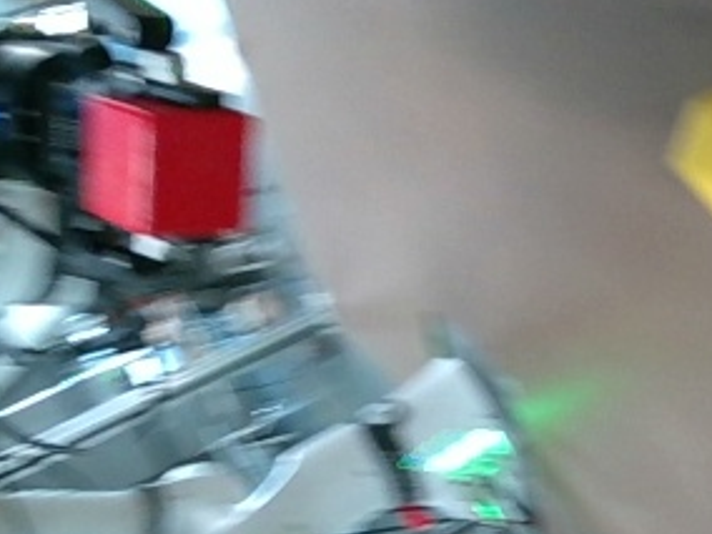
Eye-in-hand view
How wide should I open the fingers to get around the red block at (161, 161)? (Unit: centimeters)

5.4 centimeters.

